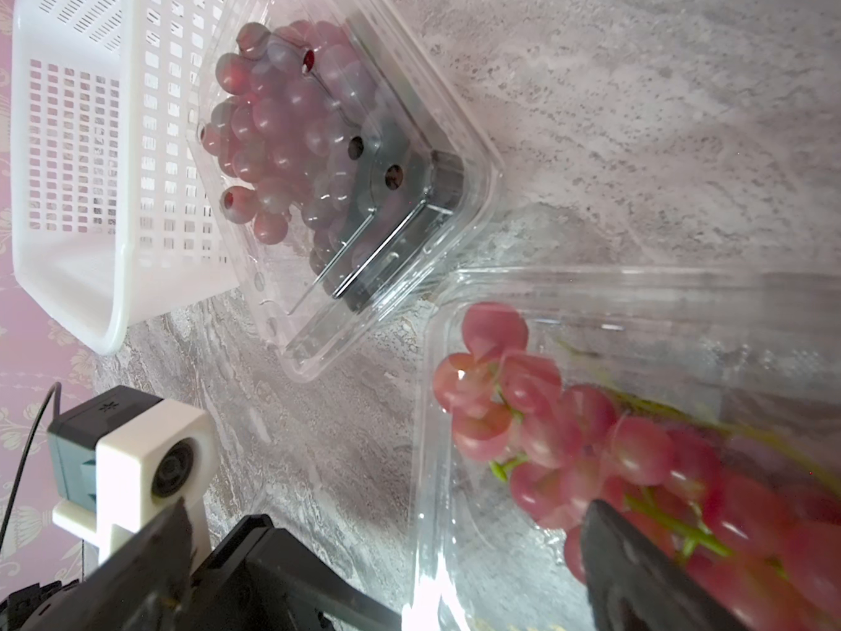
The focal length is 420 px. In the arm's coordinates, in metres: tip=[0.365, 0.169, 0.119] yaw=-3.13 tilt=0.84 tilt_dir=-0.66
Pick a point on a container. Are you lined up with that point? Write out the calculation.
Container: at (813, 372)
Going straight down, the gripper lands at: (551, 423)
Offset right in the image ≈ 0.077 m
Offset up in the image ≈ 0.030 m
Image right, in the arm's axes = (cos(yaw), sin(yaw)) = (cos(-3.13), sin(-3.13)) = (-1.000, -0.012)
Image up, in the arm's axes = (-sin(yaw), cos(yaw)) = (0.012, -1.000)
Move = offset right · image right + offset up · image up = 0.077 · (-1.000, -0.012) + 0.030 · (0.012, -1.000) = (-0.077, -0.031) m
Goal = tip + move = (0.365, 0.169) + (-0.077, -0.031) = (0.288, 0.138) m
Distance to move = √((-0.077)² + (-0.031)²) = 0.083 m
Lined up (within 0.02 m)? 0.083 ≥ 0.02, so no
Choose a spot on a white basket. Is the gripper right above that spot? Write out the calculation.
White basket: at (128, 236)
Going straight down, the gripper lands at: (551, 423)
Offset right in the image ≈ -0.181 m
Offset up in the image ≈ 0.078 m
Image right, in the arm's axes = (cos(yaw), sin(yaw)) = (cos(-3.13), sin(-3.13)) = (-1.000, -0.012)
Image up, in the arm's axes = (-sin(yaw), cos(yaw)) = (0.012, -1.000)
Move = offset right · image right + offset up · image up = -0.181 · (-1.000, -0.012) + 0.078 · (0.012, -1.000) = (0.182, -0.076) m
Goal = tip + move = (0.365, 0.169) + (0.182, -0.076) = (0.547, 0.093) m
Distance to move = √(0.182² + (-0.076)²) = 0.197 m
Lined up (within 0.02 m)? 0.197 ≥ 0.02, so no
